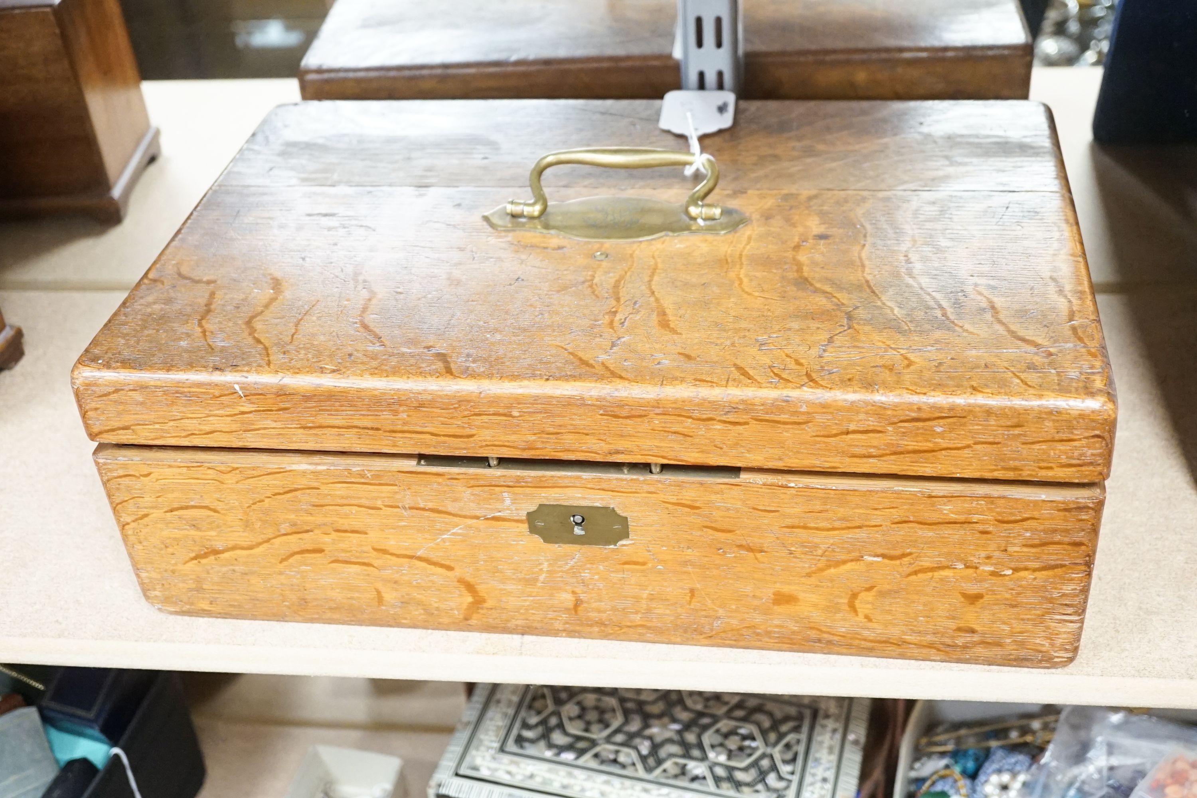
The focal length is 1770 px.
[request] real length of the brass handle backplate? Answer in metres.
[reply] 0.128m
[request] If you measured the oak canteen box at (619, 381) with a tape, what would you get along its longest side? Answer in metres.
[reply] 0.469m
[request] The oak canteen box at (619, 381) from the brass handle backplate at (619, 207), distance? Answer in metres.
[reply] 0.153m
